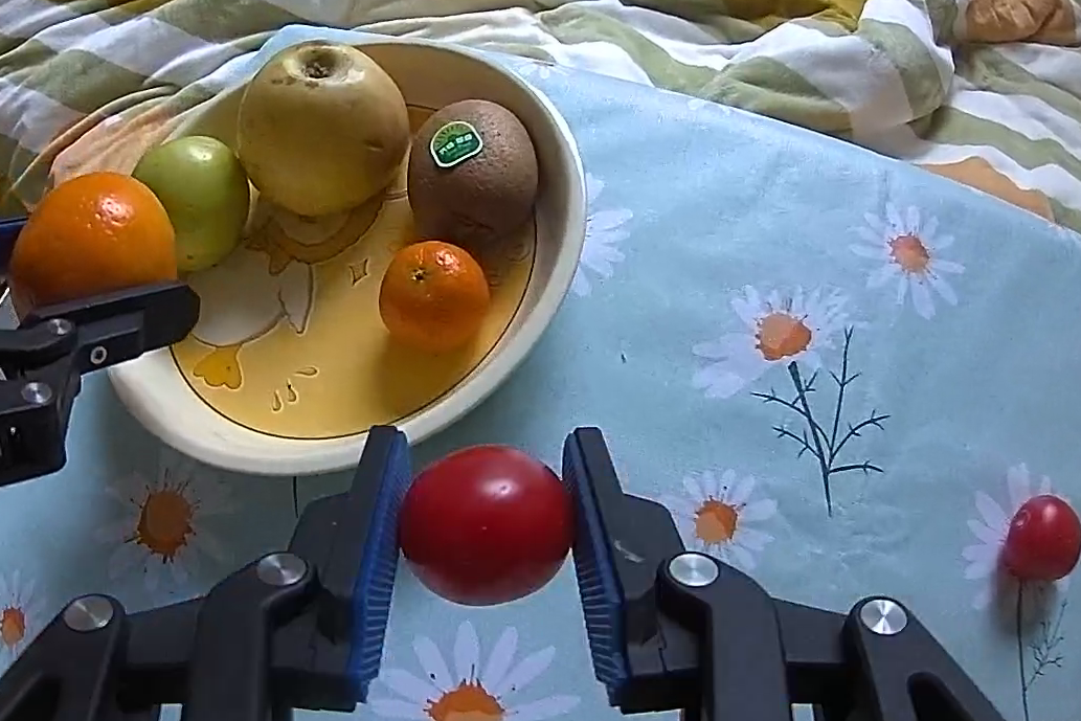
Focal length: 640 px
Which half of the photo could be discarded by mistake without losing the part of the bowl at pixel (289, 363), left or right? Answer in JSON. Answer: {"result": "right"}
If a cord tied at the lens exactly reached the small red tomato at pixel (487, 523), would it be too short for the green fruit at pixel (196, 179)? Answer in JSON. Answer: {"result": "yes"}
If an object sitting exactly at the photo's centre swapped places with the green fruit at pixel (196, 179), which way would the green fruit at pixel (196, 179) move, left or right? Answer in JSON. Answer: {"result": "right"}
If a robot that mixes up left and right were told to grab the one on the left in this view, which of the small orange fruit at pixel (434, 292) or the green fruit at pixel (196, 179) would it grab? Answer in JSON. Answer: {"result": "the small orange fruit"}
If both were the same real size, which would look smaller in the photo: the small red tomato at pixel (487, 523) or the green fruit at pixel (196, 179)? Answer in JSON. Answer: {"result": "the green fruit"}
